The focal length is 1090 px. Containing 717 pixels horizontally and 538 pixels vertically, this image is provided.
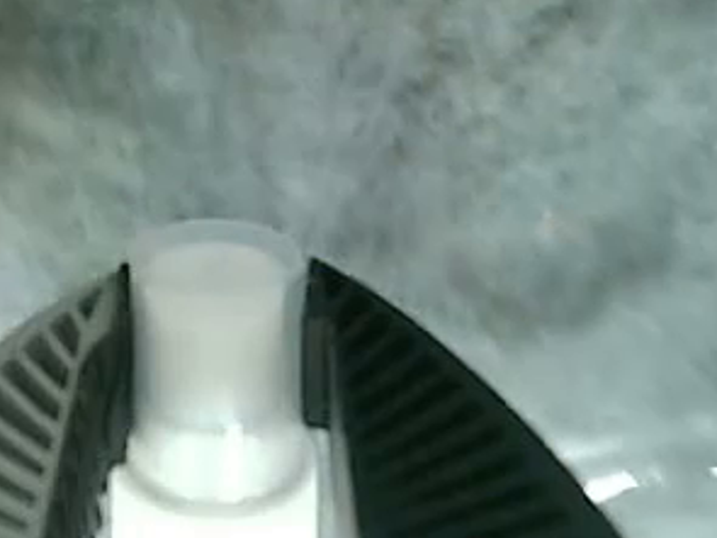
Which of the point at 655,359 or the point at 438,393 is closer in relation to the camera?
the point at 438,393

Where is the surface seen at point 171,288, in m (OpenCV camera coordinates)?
(-0.021, 0.002, 0.124)

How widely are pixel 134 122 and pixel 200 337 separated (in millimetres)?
32

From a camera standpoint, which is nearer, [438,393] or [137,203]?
[438,393]

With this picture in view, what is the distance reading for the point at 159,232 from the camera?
0.14m

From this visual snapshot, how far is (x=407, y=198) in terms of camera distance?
0.475 ft

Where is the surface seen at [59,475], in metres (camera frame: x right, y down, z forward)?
(-0.027, 0.019, 0.100)

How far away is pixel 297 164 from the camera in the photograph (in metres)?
0.14

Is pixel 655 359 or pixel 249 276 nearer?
pixel 249 276

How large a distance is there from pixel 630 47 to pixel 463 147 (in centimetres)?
2.4

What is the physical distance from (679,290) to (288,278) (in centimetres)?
5.8

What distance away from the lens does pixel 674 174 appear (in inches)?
5.73

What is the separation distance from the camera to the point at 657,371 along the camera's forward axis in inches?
6.32

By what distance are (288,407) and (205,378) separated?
11 millimetres

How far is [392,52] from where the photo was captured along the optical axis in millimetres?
135

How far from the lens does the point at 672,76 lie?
0.456ft

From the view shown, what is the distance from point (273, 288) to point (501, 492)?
38mm

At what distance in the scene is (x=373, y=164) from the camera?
142mm

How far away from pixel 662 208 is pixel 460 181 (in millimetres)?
27

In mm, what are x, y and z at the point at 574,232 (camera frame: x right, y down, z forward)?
(29, -5, 149)

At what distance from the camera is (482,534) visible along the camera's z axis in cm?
9.5
